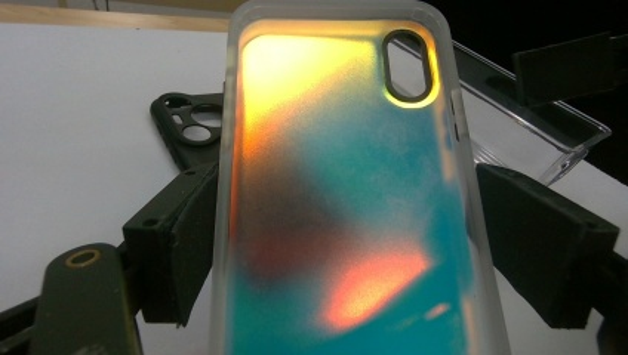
Q: What's the distance to the case seen at (348, 184) from the camera position? Roughly is fine.
A: 85 millimetres
Q: How far is the point at (541, 277) located from the point at (427, 98)? Roughly is fine.
A: 53 millimetres
Q: Say the depth of the point at (553, 62). Roughly is fine.
A: 136 millimetres
Q: Looking at this photo, what's the depth of the point at (291, 98)? Roughly is fine.
A: 90 millimetres
